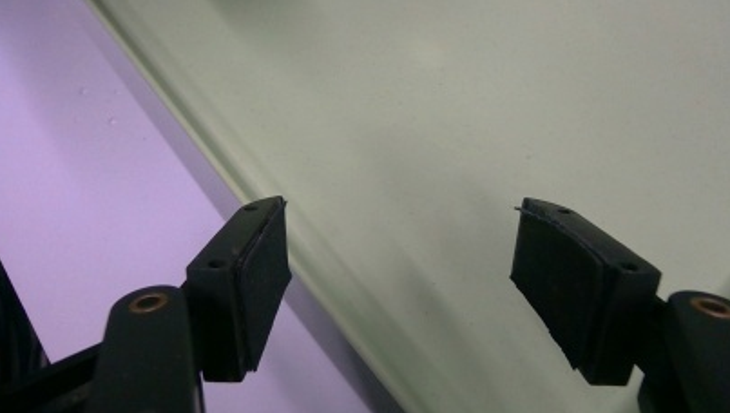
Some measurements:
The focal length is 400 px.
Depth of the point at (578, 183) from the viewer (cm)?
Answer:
15.3 centimetres
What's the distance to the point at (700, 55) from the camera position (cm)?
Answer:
17.6 centimetres
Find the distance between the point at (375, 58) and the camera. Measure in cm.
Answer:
17.3 centimetres
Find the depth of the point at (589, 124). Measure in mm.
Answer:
162 millimetres
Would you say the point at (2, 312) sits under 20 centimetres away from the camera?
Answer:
yes
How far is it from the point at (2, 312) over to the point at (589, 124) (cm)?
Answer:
23.1 centimetres
